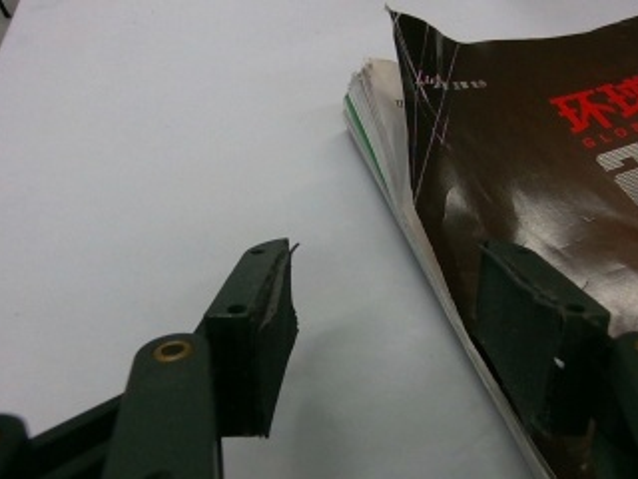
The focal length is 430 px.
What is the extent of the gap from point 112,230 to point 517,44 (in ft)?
0.536

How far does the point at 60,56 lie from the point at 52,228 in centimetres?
12.6

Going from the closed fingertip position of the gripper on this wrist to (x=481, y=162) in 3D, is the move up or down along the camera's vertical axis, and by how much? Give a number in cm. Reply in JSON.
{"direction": "up", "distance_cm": 3.2}

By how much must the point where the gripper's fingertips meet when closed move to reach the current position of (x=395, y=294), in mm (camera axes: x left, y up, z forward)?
(-4, -8, 10)

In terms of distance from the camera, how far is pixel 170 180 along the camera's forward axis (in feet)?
0.540

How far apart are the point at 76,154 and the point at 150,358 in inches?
5.75

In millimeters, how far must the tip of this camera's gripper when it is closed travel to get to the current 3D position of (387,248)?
21

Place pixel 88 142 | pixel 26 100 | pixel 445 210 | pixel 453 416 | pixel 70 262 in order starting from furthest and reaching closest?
pixel 26 100
pixel 88 142
pixel 70 262
pixel 445 210
pixel 453 416

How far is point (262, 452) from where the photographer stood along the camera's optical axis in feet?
0.338

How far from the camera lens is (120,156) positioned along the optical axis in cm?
17.7

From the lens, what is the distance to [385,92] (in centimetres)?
13.7

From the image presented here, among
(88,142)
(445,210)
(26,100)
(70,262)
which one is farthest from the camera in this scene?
(26,100)

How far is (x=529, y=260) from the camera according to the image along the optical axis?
8.1 centimetres

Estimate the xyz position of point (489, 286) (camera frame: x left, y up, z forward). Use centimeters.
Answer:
(-3.5, -1.0, 8.6)

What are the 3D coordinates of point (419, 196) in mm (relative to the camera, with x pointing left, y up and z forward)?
(-29, 12, 123)

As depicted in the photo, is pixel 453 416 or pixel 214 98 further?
pixel 214 98

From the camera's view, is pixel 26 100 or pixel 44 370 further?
pixel 26 100

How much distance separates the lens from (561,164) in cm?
13.2

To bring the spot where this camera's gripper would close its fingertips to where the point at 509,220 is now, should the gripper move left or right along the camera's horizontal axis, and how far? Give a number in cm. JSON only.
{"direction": "right", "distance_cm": 3.8}

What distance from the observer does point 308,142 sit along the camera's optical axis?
0.167 meters

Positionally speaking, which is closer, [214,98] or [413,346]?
[413,346]

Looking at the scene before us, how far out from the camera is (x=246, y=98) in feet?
0.623

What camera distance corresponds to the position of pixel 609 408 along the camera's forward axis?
60mm

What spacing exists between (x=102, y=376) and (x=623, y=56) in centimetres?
20.7

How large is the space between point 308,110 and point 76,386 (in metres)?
0.125

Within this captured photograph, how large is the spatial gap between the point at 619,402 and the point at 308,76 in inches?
6.81

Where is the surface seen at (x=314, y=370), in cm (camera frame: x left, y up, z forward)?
(0.1, -3.4, 11.3)
